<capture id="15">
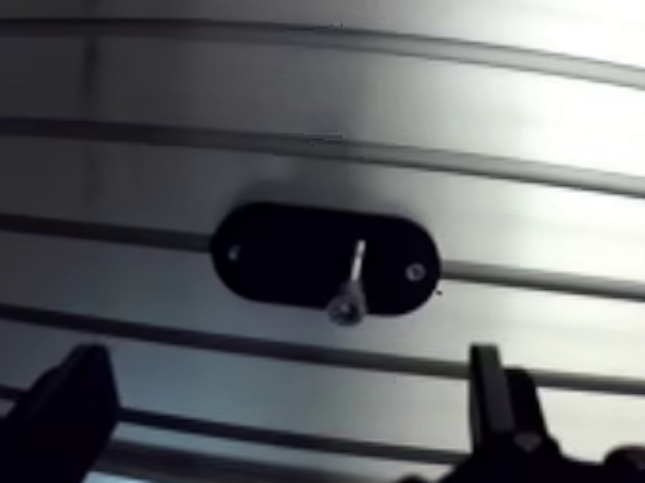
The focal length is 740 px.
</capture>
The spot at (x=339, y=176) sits 33.2 cm from the camera.
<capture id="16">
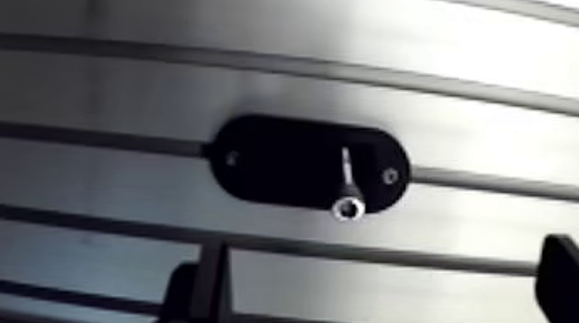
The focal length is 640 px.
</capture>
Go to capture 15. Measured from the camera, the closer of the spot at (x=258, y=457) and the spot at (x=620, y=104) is the spot at (x=620, y=104).
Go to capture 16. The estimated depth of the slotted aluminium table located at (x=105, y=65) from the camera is 32.4 cm.
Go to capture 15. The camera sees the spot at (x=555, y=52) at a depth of 30.3 cm.
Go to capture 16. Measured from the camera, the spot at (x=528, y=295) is 36.4 cm away.
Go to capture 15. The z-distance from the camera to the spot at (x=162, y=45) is 32.7 cm.
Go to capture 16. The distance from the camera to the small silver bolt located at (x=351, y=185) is 29.8 cm.
